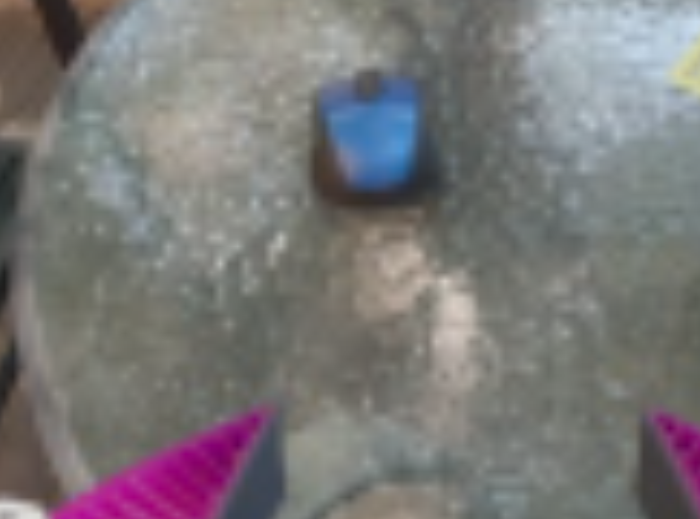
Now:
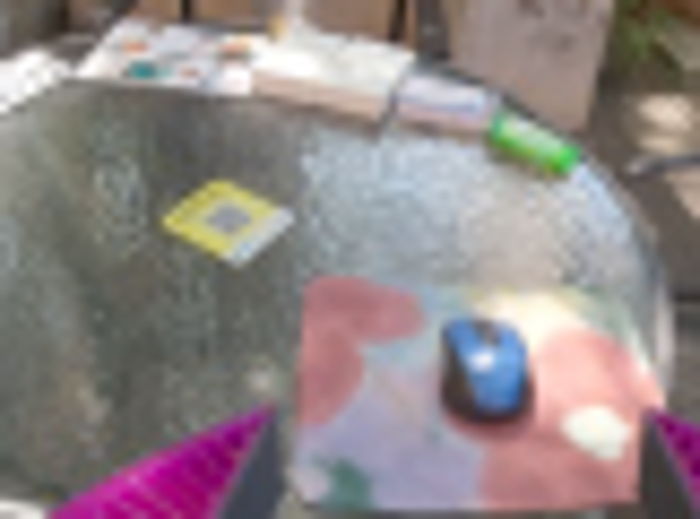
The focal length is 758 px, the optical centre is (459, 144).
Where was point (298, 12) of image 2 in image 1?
out of view
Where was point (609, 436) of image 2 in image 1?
out of view
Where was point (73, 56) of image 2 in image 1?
out of view
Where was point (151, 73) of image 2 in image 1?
out of view
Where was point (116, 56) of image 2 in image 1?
out of view
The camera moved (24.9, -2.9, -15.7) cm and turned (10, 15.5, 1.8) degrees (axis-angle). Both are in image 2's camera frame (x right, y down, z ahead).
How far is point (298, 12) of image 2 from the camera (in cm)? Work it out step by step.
Match in image 1: out of view, so can't triangulate
Estimated depth ≈ 89.6 cm
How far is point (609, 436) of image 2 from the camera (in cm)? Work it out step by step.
Match in image 1: out of view, so can't triangulate
Estimated depth ≈ 48.3 cm
